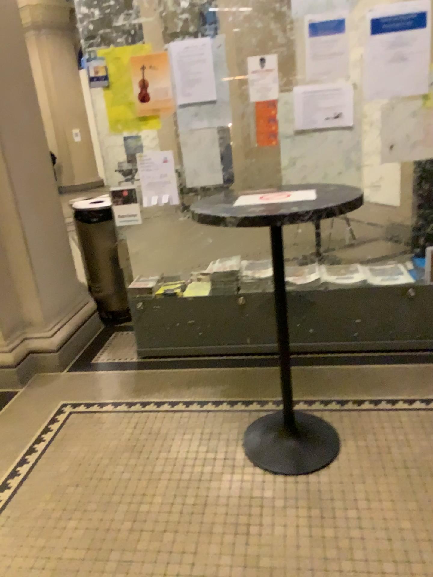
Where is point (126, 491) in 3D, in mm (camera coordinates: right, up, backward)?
(-368, -864, -1961)

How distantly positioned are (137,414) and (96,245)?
1.51m

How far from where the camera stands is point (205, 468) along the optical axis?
205 centimetres

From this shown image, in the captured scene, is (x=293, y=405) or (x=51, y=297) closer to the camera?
(x=293, y=405)

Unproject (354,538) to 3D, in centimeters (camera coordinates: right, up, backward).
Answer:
(48, -89, -164)

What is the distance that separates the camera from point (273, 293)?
7.52 ft

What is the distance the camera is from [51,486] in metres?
2.03

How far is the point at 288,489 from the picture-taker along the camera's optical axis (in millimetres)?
1885

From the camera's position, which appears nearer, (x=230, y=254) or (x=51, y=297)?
(x=230, y=254)

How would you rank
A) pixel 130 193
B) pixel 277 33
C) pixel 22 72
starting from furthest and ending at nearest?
pixel 22 72 → pixel 130 193 → pixel 277 33

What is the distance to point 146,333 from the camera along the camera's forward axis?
3.05m

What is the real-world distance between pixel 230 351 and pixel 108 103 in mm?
1628

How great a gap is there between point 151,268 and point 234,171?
0.77 m

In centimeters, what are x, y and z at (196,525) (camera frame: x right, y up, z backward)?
(-7, -90, -176)

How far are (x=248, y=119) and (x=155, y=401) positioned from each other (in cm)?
160

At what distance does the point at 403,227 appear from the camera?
259cm

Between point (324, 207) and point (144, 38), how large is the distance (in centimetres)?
150

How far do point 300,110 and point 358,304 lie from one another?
116 cm

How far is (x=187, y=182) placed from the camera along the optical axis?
2.70m

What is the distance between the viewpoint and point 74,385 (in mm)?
2850

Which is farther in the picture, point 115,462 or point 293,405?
point 293,405

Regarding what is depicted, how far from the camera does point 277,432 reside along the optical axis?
2207 mm

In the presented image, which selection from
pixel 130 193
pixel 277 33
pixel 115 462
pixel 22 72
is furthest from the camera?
pixel 22 72
